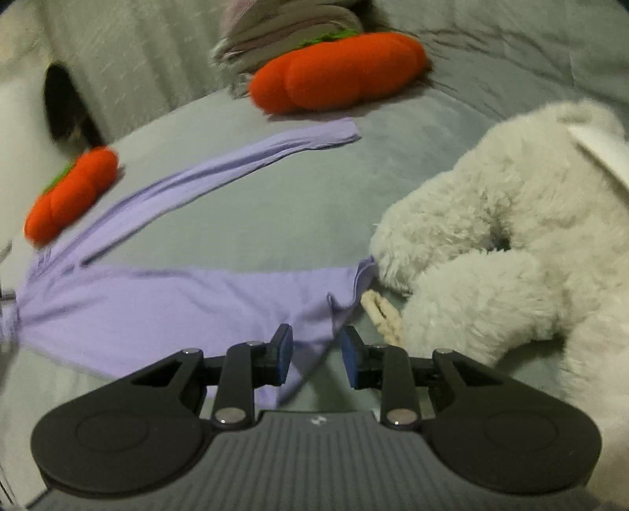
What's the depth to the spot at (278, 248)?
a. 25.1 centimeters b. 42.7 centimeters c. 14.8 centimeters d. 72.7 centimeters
a.
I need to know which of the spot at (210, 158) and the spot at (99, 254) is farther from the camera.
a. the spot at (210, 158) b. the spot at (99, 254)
a.
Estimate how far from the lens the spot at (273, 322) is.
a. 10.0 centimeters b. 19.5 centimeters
b.
